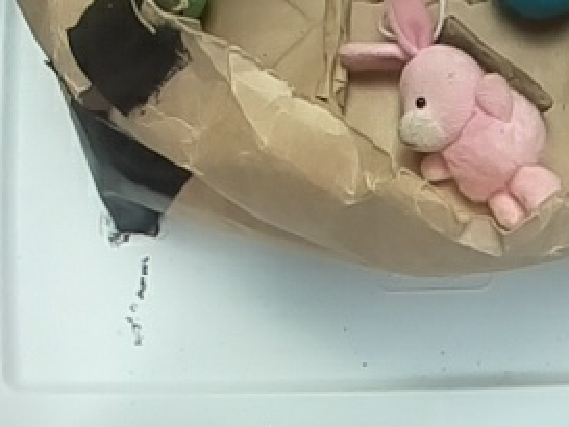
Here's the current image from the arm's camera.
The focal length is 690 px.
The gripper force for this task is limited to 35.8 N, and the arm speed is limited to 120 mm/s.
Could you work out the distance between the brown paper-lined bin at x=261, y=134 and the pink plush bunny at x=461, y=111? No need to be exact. 11 cm
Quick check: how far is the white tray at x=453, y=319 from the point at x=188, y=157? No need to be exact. 14 cm
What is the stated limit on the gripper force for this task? The gripper force is limited to 35.8 N.
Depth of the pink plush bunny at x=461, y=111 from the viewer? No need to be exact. 25 cm
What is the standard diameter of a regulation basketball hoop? A regulation basketball hoop has an inside diameter of 18 inches, or approximately 45.7 centimetres.
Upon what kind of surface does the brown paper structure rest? A smooth white surface.
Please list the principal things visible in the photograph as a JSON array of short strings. ["pink plush bunny", "crumpled brown paper container", "black tape", "white surface", "partly visible blue object", "partly visible green object"]
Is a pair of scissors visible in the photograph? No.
